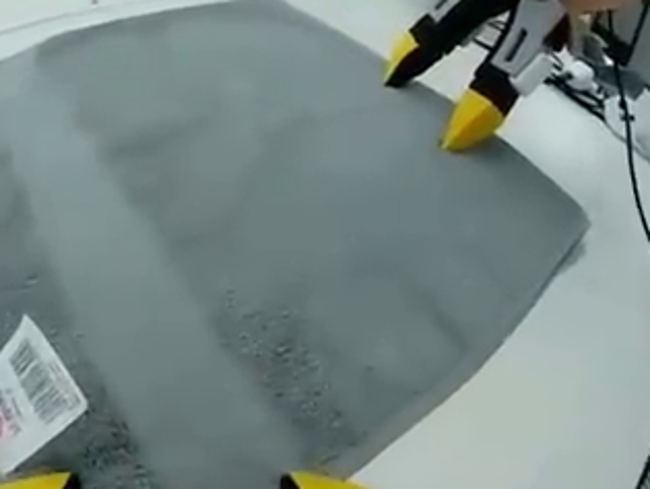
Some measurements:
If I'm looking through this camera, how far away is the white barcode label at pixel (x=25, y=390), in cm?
about 10.9 centimetres
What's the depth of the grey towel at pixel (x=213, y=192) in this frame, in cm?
about 19.4 centimetres
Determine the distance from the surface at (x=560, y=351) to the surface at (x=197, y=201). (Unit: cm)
about 19.4 centimetres
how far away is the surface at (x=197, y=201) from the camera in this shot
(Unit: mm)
about 188 millimetres
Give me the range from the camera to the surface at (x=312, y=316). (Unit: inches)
about 6.4 inches
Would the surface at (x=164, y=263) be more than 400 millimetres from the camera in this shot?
no
